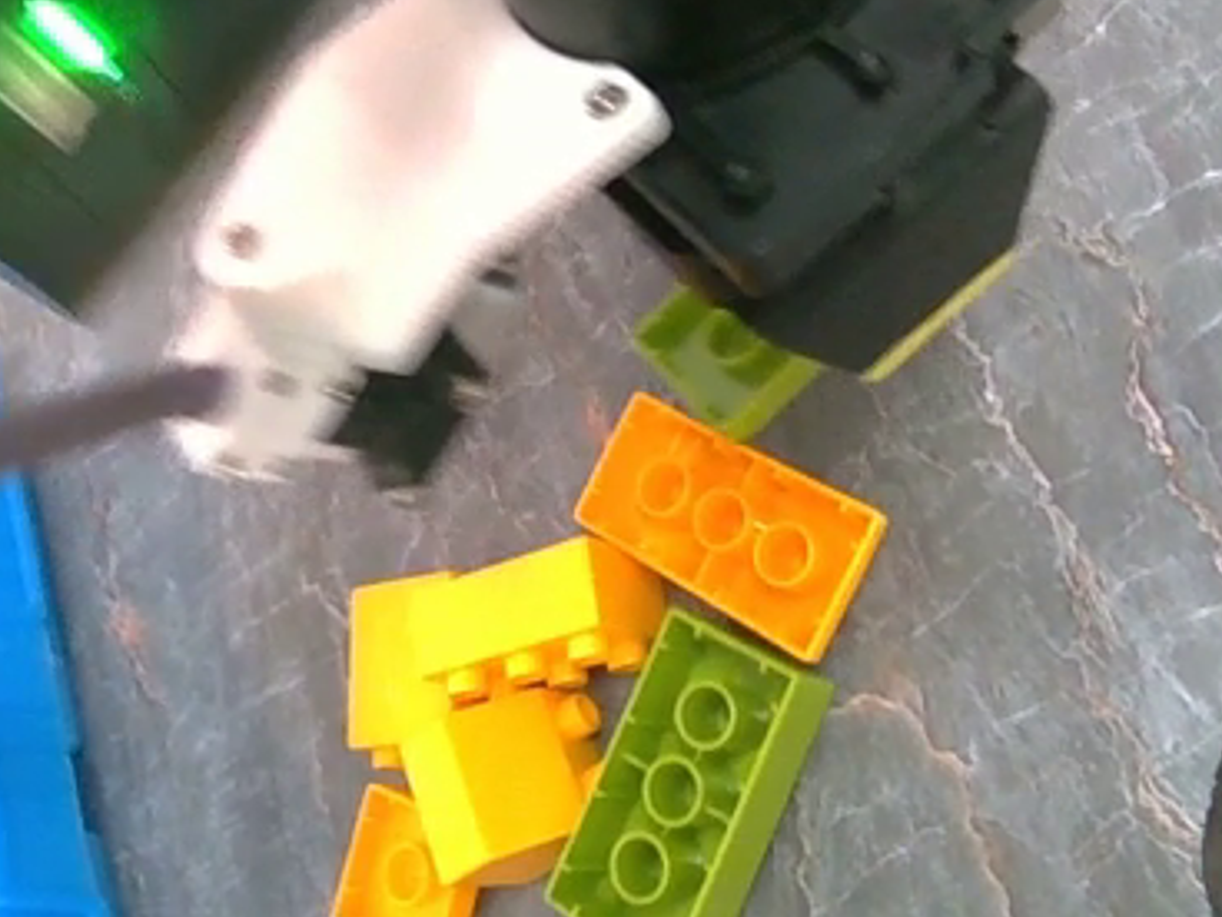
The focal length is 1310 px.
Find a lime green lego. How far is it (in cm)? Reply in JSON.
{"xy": [718, 732], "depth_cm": 26.1}
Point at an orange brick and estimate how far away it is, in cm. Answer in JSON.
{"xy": [725, 519], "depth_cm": 27.0}
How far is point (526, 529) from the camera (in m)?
0.320
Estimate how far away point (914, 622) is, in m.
0.261
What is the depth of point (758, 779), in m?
0.248
